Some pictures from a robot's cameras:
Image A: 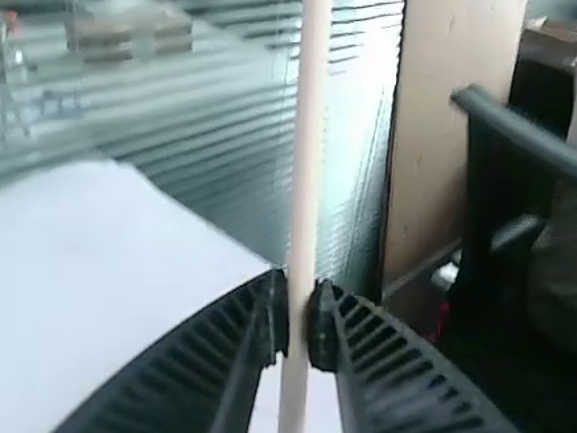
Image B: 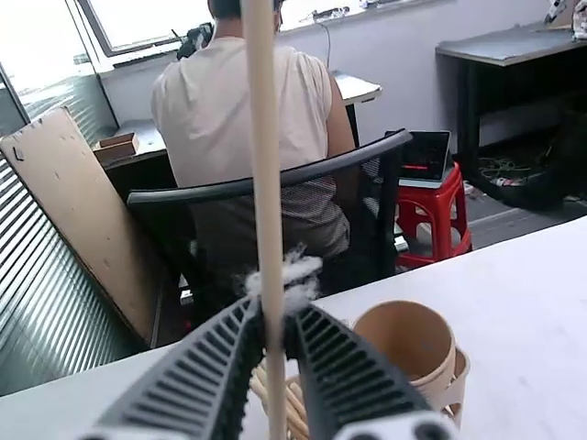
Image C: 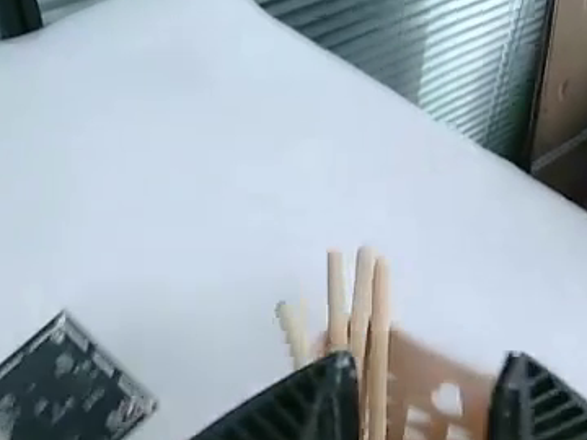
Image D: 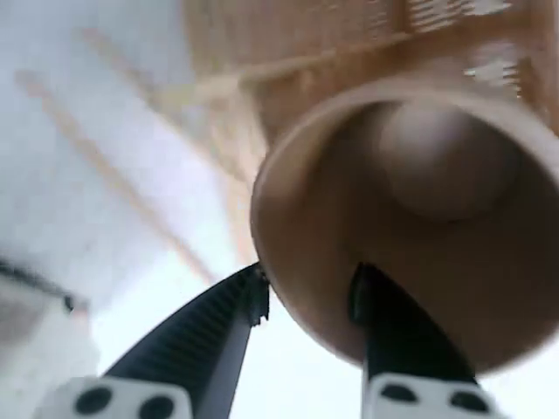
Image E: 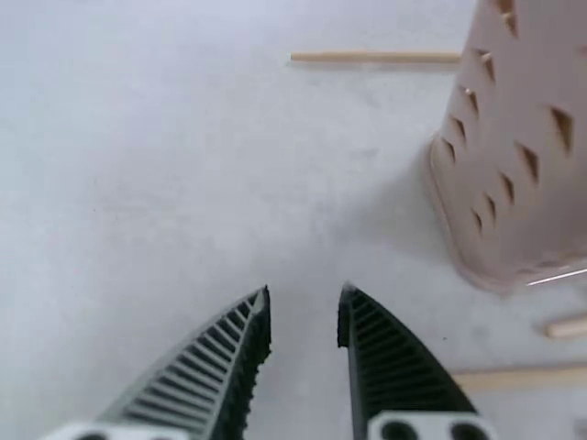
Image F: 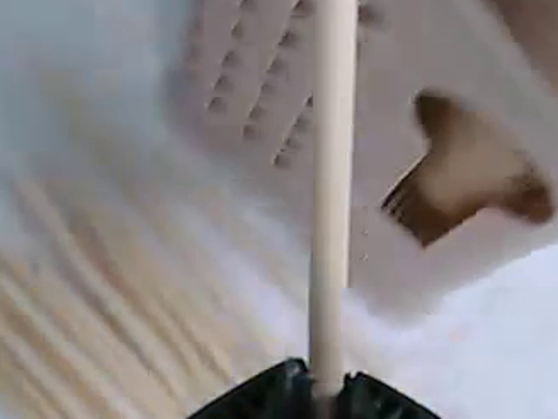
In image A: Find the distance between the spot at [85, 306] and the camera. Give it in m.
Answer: Close to 0.494 m.
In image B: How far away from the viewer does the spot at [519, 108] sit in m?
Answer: 2.361 m, roughly.
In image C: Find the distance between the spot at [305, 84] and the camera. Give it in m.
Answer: Roughly 0.564 m.
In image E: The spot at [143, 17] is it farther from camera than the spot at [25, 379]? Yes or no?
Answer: yes
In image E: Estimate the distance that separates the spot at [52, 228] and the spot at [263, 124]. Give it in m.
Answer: ~0.113 m
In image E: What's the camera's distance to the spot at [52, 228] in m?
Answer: Roughly 0.201 m.
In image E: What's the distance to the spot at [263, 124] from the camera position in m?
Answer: Somewhere near 0.204 m.
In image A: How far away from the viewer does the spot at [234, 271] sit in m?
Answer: It's 0.543 m away.
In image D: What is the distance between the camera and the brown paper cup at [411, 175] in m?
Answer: I'd say 0.171 m.
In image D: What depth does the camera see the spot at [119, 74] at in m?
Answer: Close to 0.207 m.
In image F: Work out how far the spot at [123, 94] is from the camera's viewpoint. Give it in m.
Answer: The spot at [123, 94] sits about 0.319 m away.
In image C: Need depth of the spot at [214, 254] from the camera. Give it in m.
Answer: It's roughly 0.443 m from the lens.
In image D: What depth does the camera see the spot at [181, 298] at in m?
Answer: Roughly 0.249 m.
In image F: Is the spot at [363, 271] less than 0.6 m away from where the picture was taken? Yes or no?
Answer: yes
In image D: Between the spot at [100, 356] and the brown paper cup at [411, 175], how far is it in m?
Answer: Around 0.208 m, point to point.
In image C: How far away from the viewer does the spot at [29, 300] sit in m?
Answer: I'd estimate 0.418 m.
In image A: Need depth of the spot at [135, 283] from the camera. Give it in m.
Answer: I'd estimate 0.520 m.
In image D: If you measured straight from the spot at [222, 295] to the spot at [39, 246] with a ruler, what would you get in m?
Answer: Around 0.149 m, point to point.
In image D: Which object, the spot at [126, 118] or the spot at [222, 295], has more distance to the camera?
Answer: The spot at [126, 118], I'd say.
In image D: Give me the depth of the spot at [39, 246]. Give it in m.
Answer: That's 0.214 m.
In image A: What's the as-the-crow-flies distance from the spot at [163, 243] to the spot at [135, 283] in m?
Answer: I'd say 0.057 m.
